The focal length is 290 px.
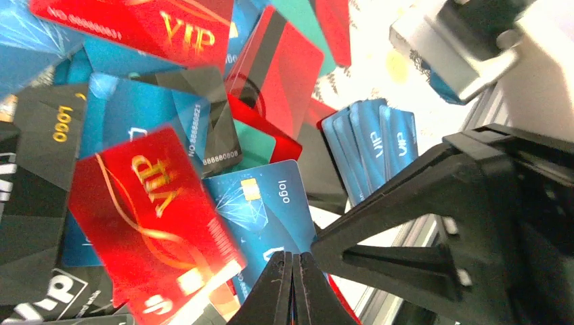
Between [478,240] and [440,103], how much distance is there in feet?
0.85

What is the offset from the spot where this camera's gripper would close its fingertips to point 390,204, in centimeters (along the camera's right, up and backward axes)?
(3.9, 1.8, -2.1)

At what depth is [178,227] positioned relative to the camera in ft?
0.46

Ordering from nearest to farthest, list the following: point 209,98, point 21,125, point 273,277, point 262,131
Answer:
point 273,277, point 21,125, point 209,98, point 262,131

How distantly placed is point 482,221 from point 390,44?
21.8 centimetres

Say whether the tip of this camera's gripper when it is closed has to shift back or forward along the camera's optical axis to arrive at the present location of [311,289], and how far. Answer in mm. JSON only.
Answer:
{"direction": "back", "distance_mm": 29}

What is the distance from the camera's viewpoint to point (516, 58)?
9.3cm

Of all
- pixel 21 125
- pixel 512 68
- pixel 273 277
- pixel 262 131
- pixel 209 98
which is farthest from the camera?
pixel 262 131

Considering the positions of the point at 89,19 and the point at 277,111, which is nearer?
the point at 89,19

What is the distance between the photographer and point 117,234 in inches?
5.19

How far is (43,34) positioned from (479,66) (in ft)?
0.56

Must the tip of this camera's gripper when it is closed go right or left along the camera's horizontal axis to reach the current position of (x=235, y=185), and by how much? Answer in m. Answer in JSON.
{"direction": "left", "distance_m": 0.027}

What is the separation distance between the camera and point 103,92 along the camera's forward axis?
0.13 metres

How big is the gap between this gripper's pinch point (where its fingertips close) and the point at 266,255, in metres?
0.05

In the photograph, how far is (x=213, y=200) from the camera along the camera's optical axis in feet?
0.48

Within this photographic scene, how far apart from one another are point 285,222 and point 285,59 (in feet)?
0.35

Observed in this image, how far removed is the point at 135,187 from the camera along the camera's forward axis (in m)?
0.14

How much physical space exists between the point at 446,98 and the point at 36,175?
16.5 centimetres

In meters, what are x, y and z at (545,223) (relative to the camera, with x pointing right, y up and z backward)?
(0.078, -0.019, -0.088)

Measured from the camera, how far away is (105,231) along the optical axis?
0.426 ft

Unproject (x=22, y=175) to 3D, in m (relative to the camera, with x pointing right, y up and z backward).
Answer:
(-0.106, -0.006, -0.116)

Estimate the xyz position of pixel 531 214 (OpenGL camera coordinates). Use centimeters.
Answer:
(7.8, -1.7, -9.2)

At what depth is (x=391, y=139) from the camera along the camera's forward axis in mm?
257

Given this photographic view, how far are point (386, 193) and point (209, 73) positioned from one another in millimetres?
109

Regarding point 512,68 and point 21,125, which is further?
point 21,125

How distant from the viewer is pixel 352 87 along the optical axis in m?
0.24
